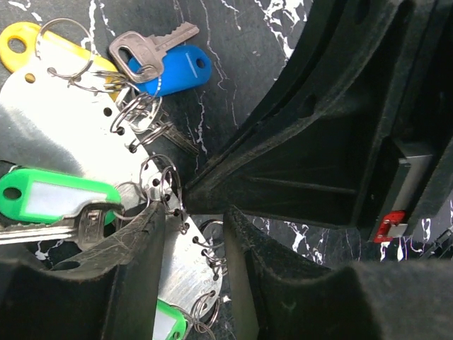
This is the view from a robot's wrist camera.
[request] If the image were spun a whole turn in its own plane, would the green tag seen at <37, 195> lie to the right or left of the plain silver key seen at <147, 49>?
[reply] Left
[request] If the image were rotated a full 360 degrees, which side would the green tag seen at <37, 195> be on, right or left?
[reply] Left
